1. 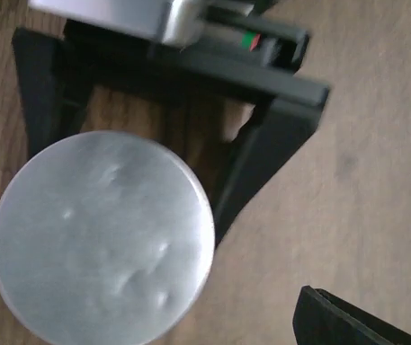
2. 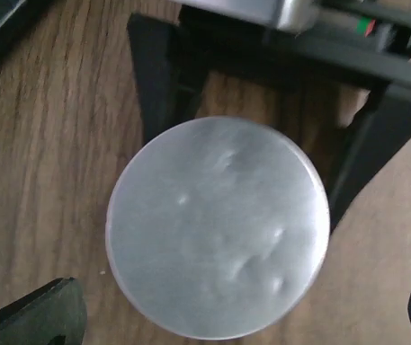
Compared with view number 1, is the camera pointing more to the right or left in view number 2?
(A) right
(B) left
B
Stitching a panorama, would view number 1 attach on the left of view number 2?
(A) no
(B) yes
A
